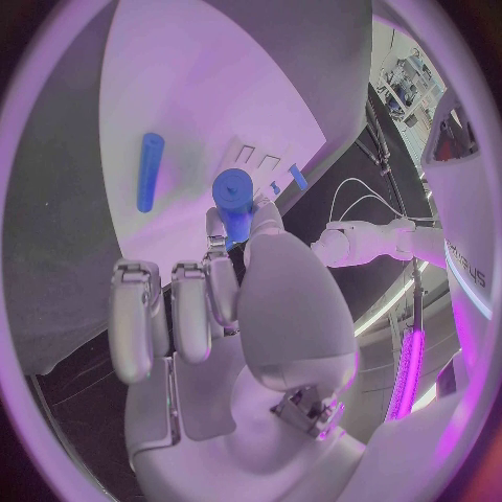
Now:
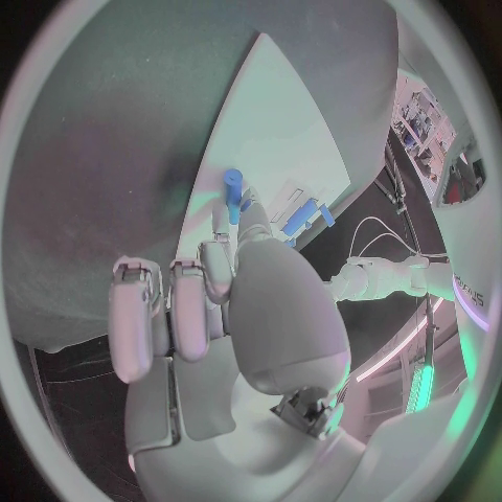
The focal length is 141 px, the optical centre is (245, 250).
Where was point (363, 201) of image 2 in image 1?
[343, 163]
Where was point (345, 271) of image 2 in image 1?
[325, 237]
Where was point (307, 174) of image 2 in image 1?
[260, 128]
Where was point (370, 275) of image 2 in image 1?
[352, 240]
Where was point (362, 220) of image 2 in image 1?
[342, 181]
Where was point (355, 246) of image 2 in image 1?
[335, 209]
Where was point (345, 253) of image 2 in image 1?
[324, 217]
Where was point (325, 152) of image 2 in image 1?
[281, 97]
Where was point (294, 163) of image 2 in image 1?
[234, 115]
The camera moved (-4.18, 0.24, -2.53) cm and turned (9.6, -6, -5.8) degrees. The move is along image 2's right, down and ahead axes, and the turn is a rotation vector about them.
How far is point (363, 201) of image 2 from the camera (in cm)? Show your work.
In image 1: (343, 163)
Lens distortion: too large to triangulate
Estimated depth ≈ 56.8 cm
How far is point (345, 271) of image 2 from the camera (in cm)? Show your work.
In image 1: (325, 237)
Lens distortion: too large to triangulate
Estimated depth ≈ 35.5 cm
